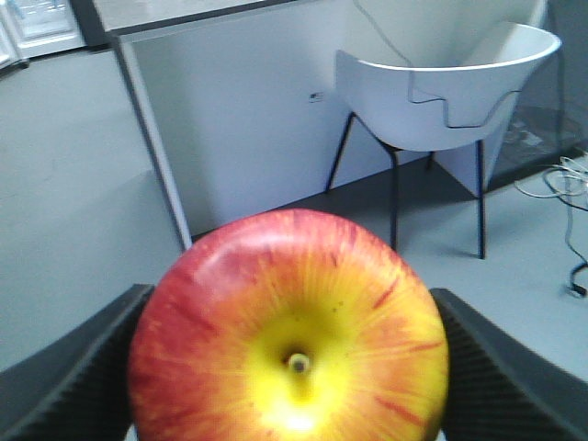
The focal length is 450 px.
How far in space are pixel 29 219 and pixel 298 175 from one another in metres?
1.072

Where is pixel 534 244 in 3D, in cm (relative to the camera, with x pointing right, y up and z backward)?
(87.4, -13.4, -164.9)

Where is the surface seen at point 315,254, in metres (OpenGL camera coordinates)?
(0.005, -0.010, -0.101)

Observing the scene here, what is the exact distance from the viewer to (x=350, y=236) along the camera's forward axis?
0.106 m

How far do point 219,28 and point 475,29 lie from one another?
0.868 meters

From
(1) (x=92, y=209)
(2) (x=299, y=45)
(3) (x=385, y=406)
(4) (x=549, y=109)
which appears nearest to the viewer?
(3) (x=385, y=406)

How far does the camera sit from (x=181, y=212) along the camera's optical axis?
1.222m

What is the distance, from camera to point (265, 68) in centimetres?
133.3

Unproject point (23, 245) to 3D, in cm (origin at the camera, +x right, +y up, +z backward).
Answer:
(-100.0, -14.2, -170.3)

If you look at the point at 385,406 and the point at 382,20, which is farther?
the point at 382,20

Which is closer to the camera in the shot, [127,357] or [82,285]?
[127,357]

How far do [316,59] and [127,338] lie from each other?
1.394m

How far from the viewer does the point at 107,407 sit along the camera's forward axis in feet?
0.306

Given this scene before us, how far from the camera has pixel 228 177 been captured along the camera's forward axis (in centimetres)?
157.7

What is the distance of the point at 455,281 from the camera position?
1.542m

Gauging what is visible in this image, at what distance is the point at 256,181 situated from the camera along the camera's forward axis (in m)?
1.650

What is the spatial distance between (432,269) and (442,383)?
1.568 m

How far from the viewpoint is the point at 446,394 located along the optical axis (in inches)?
3.88

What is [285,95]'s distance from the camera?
144.2cm

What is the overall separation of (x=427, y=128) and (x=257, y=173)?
0.641 meters

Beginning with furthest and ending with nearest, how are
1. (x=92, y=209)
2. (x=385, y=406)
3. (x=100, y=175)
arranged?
(x=100, y=175)
(x=92, y=209)
(x=385, y=406)

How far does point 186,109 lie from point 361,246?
1.285 m

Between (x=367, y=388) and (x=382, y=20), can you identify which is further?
(x=382, y=20)
